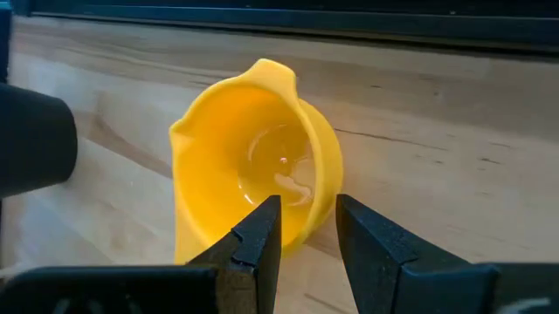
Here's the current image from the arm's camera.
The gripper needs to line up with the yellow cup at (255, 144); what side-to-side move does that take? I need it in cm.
2.5cm to the left

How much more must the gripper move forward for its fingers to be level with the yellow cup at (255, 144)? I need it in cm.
approximately 3.8cm

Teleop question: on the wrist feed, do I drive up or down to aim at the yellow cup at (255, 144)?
up

